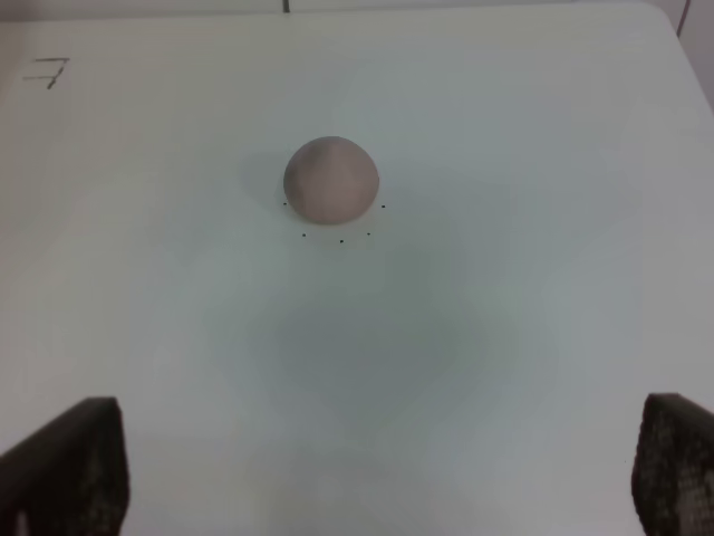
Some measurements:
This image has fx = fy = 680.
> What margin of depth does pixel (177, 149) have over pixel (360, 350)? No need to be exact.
15 cm
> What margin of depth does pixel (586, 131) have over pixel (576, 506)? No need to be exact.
21 cm
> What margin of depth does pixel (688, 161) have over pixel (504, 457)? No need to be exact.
16 cm
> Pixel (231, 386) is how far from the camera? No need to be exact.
42 cm
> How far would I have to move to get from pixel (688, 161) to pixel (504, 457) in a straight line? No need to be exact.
31 cm
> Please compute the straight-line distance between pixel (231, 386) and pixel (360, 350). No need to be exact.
8 cm
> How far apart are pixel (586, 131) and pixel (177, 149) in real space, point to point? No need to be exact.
34 cm
